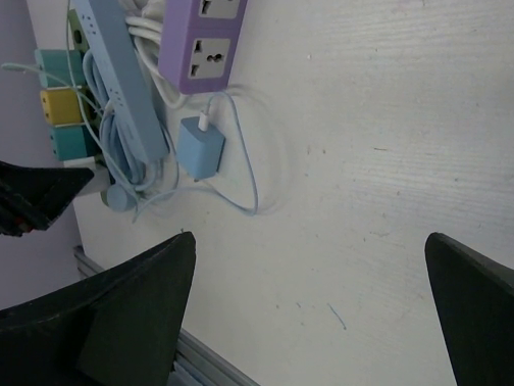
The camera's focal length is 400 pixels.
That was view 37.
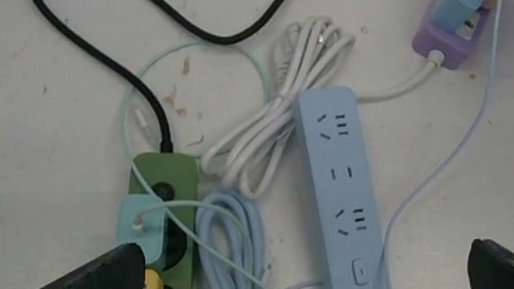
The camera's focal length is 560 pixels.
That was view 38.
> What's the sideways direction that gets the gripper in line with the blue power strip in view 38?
right
